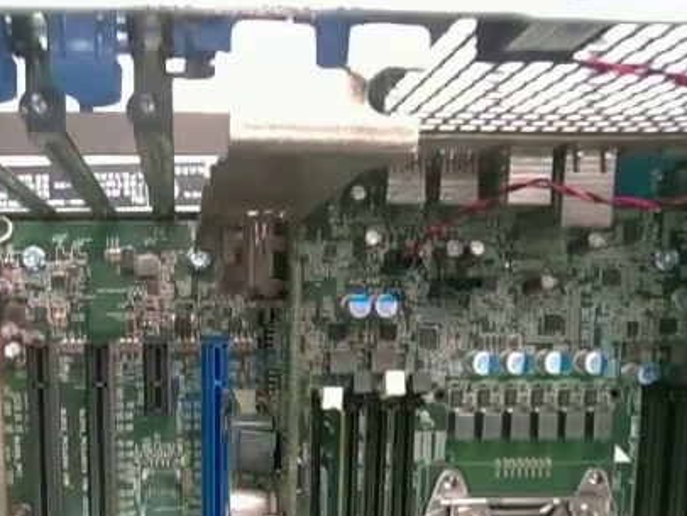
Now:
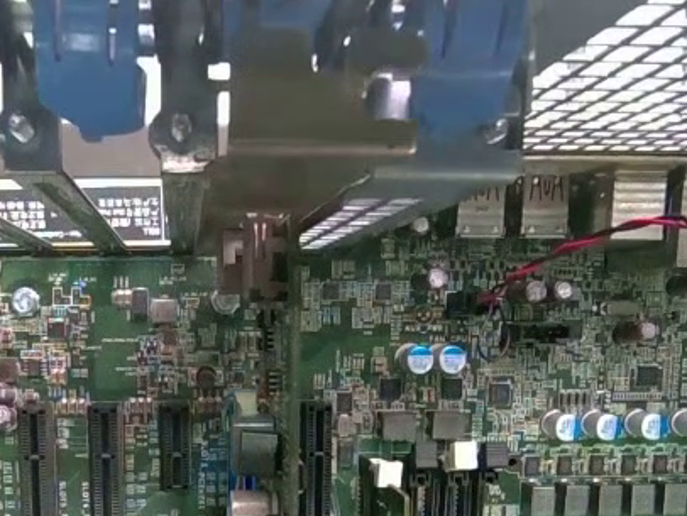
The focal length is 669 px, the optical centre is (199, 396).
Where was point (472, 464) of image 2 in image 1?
[401, 390]
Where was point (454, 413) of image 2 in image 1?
[391, 353]
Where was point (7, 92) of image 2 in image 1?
[29, 79]
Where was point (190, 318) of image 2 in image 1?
[169, 272]
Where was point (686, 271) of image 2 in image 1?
[578, 233]
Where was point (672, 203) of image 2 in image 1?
[558, 174]
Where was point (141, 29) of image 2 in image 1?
[118, 36]
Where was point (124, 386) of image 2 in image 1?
[115, 329]
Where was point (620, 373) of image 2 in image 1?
[529, 319]
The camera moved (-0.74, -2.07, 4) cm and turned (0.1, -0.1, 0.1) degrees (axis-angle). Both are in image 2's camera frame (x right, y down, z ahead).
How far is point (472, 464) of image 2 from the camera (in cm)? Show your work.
In image 1: (401, 390)
Lens distortion: small
Without the rotation = (401, 390) rotated by (-0.1, 0.1, -0.1) degrees = (402, 391)
Shift in y = 391 - 464 = -73 px
Pixels from centre = 391 - 396 = -5 px
Depth = (focal length * move down - pixels from centre * move ahead) / shift = (669 * (-2.07) - (-5) * 4) / (-73) = (-1384.83 - (-20)) / (-73) = -1364.83 / (-73) = 18.7 cm
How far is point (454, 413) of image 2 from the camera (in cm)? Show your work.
In image 1: (391, 353)
Lens distortion: small
Without the rotation = (391, 353) rotated by (-0.1, 0.1, -0.1) degrees = (392, 354)
Shift in x = 392 - 454 = -62 px
Pixels from centre = 392 - 199 = 193 px
Depth = (focal length * move right - pixels from centre * move ahead) / shift = (669 * (-0.74) - 193 * 4) / (-62) = (-495.06 - 772) / (-62) = -1267.06 / (-62) = 20.4 cm
